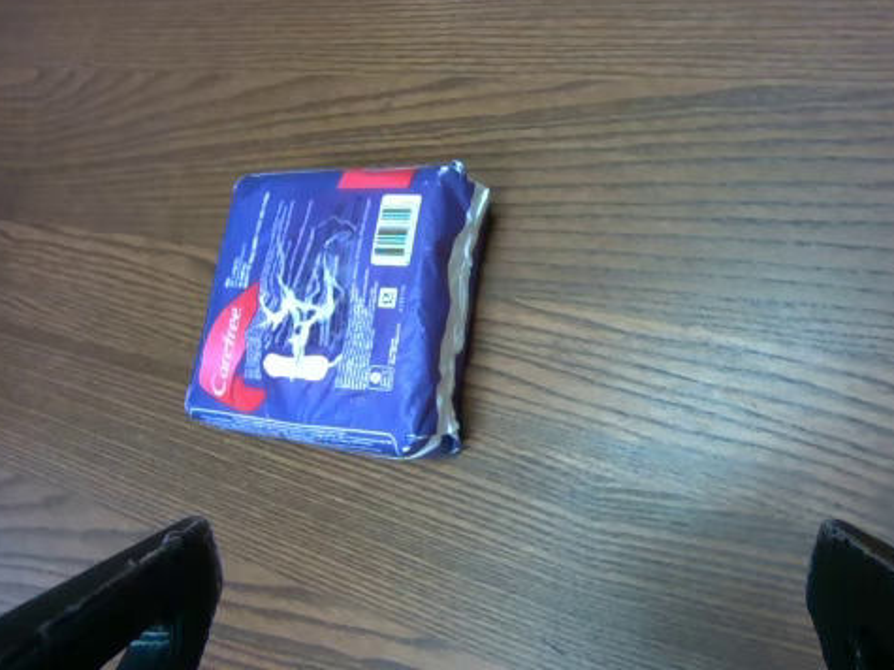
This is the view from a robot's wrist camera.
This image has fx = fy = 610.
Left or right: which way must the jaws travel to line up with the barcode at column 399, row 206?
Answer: Left
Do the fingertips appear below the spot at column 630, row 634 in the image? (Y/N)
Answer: N
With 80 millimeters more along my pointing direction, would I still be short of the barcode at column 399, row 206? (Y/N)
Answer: Y
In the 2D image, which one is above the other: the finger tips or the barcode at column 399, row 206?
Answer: The barcode at column 399, row 206
